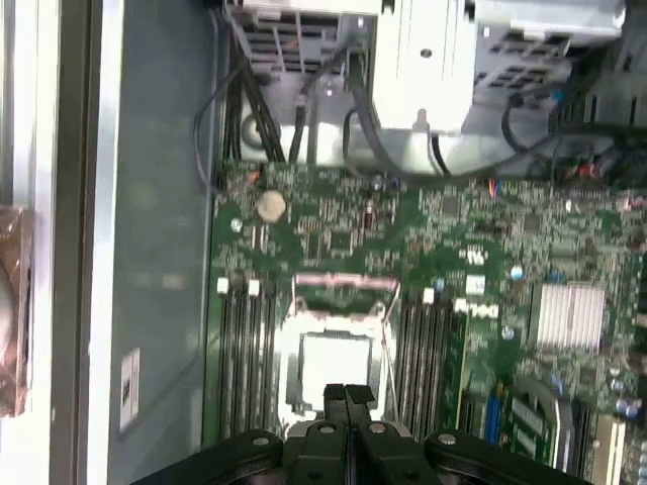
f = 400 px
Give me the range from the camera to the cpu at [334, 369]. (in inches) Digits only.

11.0

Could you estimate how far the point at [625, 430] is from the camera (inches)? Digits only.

11.3

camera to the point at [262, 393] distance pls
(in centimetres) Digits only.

28.5

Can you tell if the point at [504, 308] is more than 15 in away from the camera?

no

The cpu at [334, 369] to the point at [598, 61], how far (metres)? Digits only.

0.237

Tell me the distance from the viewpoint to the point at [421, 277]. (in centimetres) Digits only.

28.3

